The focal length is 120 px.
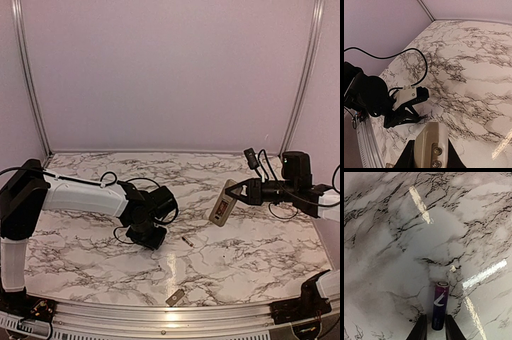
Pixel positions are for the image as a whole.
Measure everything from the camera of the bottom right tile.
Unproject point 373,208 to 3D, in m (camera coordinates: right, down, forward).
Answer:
(-0.041, -0.036, 0.079)

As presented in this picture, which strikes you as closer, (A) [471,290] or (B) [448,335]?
(B) [448,335]

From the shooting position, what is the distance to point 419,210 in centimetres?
7.9

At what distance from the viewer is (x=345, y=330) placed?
4.01 inches

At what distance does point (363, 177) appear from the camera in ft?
0.244

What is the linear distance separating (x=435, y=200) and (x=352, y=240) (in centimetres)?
7.2

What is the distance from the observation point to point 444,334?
9.7cm

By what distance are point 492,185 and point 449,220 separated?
0.160 ft

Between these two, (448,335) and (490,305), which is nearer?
(448,335)

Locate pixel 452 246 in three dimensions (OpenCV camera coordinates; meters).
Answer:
(0.018, -0.007, 0.083)

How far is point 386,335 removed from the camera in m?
0.099

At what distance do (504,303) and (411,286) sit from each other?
0.090 metres

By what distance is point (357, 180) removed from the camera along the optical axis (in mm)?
75

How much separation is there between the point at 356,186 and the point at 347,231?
3.9cm

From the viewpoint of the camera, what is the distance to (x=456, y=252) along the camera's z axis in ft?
0.275

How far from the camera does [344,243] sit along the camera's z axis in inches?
3.30

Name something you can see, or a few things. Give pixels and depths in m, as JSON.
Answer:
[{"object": "slim purple battery", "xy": [440, 310], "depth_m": 0.084}]
